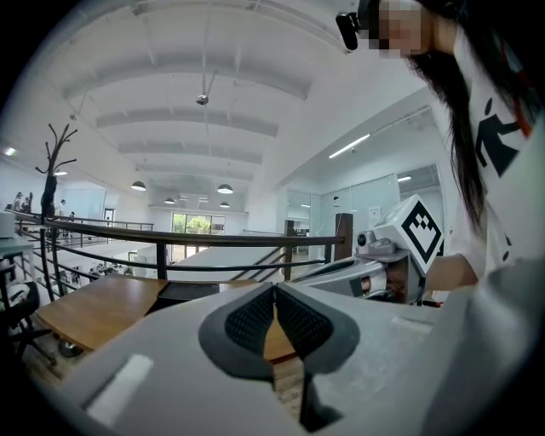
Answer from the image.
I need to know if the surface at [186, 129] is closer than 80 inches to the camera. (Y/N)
N
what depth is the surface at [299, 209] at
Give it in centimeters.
423.1 centimeters
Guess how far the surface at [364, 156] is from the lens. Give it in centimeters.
264.4 centimeters
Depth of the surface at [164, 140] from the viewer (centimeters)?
289.5 centimeters
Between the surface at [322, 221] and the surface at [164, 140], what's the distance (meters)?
5.764 meters
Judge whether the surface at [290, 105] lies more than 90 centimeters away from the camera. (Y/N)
Y
